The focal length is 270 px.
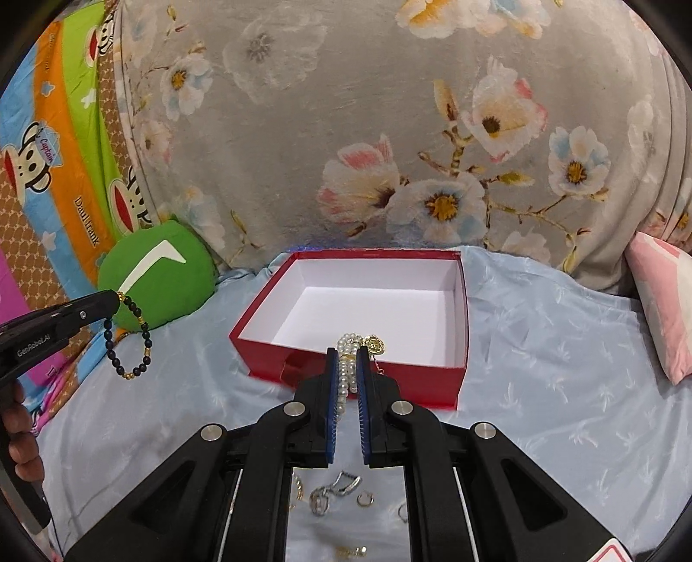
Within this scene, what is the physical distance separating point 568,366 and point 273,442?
0.459 meters

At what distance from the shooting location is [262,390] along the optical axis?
379mm

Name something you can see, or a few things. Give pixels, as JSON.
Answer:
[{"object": "pearl strand", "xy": [346, 372]}]

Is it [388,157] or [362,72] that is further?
[388,157]

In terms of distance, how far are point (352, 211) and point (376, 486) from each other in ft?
1.641

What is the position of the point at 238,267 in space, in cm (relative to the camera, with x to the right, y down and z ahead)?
(-30.7, -6.5, 71.3)

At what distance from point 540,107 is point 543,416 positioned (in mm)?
508

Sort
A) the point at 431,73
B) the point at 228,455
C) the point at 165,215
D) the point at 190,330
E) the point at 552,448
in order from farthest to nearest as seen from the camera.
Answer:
1. the point at 165,215
2. the point at 190,330
3. the point at 431,73
4. the point at 552,448
5. the point at 228,455

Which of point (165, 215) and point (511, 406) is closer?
point (511, 406)

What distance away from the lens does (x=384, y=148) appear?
44.5cm

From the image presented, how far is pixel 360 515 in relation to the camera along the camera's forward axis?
0.208 meters

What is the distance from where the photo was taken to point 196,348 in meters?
0.478

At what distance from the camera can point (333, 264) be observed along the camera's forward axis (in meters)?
0.532

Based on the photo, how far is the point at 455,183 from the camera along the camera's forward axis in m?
0.456

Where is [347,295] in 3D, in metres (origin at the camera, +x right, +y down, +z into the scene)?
(-0.001, 0.010, 0.542)

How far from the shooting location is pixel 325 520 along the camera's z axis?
0.675 feet

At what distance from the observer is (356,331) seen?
466 mm

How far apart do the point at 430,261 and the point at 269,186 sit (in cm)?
37.5
